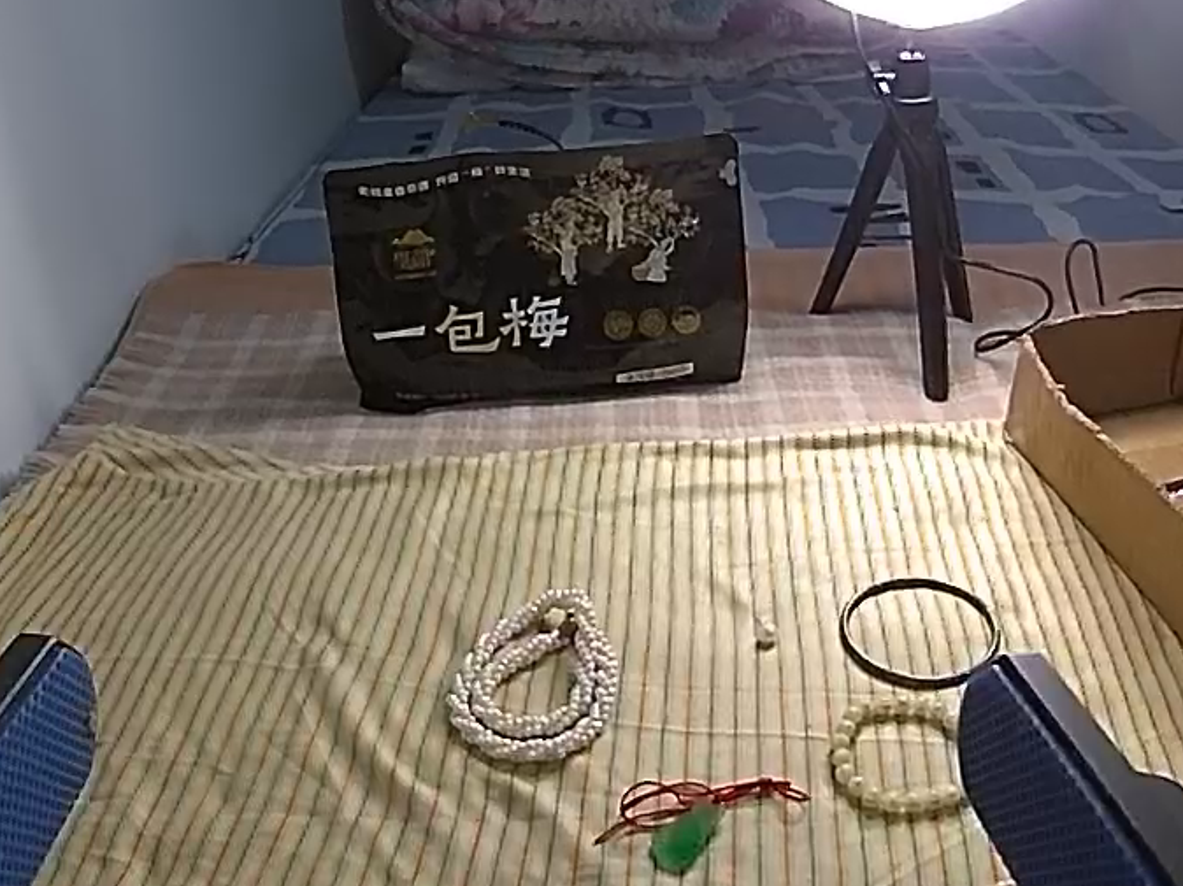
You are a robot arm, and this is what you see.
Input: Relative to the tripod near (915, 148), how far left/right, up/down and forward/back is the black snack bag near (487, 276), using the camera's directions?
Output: left by 0.253 metres / down by 0.078 metres / forward by 0.011 metres
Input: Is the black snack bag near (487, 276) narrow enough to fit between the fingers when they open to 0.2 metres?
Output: yes
